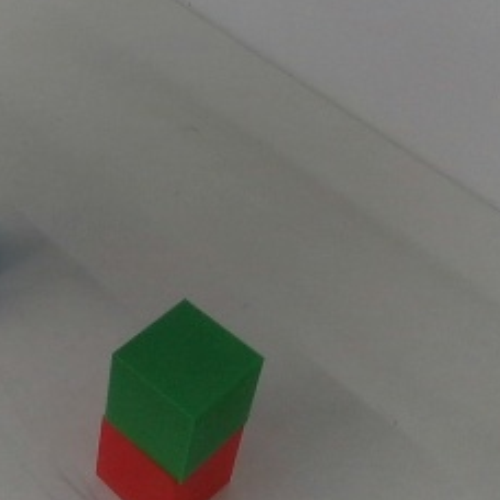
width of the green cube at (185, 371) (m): 0.068
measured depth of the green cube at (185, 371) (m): 0.445
